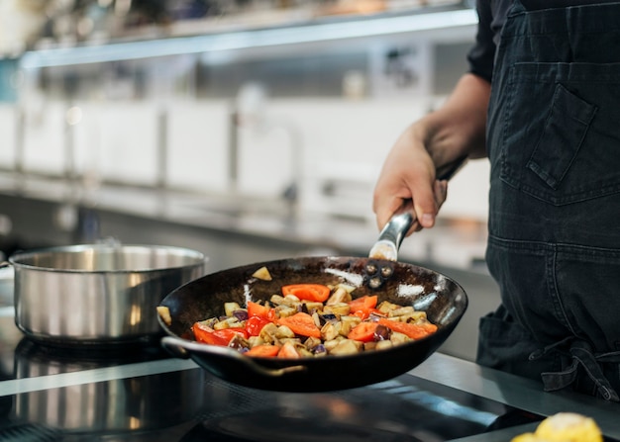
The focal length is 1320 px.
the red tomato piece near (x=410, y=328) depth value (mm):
1342
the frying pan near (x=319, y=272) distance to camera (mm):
1510
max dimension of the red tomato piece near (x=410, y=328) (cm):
5.8
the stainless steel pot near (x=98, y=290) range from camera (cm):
149.9
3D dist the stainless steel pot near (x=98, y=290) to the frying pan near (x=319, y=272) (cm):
25.2
